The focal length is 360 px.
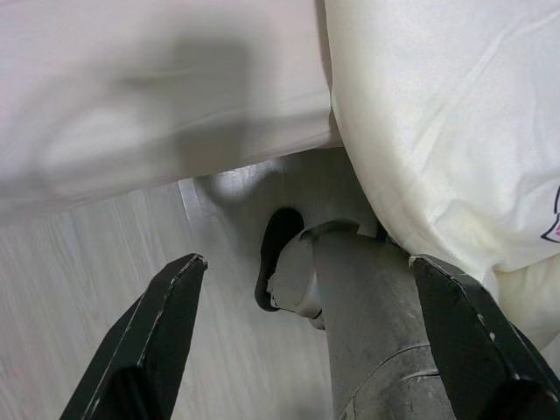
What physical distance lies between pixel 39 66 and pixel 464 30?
192mm

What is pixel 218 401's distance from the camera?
0.67 meters

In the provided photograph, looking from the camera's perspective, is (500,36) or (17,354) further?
(17,354)

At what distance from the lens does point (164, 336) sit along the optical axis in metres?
0.08

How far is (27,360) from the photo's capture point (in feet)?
1.99

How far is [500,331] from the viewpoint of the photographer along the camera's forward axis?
73 mm

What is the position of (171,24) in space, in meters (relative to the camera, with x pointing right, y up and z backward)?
(-0.053, 0.088, -0.171)

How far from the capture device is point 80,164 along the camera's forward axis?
0.588 feet

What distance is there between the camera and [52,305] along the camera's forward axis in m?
0.60

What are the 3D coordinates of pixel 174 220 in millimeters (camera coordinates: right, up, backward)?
(-182, -22, -606)

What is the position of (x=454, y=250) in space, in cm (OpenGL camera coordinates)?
(8.8, -2.2, -18.0)

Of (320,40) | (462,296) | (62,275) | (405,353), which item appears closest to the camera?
(462,296)

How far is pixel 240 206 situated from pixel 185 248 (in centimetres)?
11.9

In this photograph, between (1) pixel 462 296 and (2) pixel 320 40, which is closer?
(1) pixel 462 296

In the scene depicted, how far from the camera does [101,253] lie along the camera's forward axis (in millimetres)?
595

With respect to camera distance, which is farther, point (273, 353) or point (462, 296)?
point (273, 353)

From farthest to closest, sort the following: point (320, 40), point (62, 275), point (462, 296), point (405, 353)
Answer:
point (62, 275)
point (320, 40)
point (405, 353)
point (462, 296)

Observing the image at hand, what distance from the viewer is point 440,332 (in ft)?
0.30

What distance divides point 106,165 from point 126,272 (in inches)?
18.74

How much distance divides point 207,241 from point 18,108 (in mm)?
470

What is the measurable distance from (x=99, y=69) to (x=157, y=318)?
143 millimetres

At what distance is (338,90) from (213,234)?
0.48 metres

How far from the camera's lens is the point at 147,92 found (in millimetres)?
174
